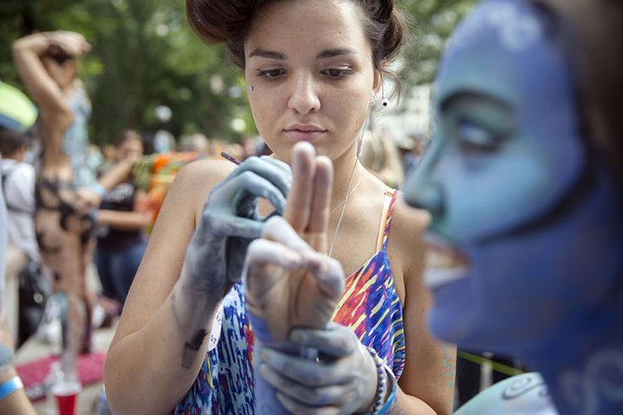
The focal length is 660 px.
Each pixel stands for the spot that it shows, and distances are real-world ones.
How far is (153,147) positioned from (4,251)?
6.47 m

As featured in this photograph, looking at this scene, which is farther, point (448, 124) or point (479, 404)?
point (479, 404)

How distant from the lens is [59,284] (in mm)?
4977

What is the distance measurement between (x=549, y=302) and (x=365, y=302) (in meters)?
0.90

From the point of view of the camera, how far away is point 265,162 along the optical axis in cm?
114

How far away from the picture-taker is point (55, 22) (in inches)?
566

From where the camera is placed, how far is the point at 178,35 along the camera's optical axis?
26625mm

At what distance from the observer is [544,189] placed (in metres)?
0.69

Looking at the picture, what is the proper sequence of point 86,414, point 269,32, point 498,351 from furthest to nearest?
point 86,414, point 269,32, point 498,351

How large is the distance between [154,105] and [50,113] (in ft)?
86.4

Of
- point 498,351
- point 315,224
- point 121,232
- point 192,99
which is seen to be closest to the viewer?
point 498,351

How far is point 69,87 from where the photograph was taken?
16.3 feet

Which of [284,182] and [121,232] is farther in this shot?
[121,232]

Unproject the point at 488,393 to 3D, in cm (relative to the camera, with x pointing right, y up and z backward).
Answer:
(33, -35, -123)

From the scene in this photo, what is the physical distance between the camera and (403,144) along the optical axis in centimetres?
1033

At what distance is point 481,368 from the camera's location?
420 centimetres

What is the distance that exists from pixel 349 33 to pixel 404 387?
0.89 m

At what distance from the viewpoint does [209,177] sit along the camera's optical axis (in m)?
1.70

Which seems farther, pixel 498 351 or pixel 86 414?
pixel 86 414

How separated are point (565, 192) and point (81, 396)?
201 inches

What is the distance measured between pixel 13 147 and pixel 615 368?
6003 mm

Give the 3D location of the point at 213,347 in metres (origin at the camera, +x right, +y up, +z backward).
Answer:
(-0.23, -0.33, -1.55)

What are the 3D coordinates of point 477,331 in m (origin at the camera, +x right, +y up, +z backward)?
(0.19, -0.14, -0.77)
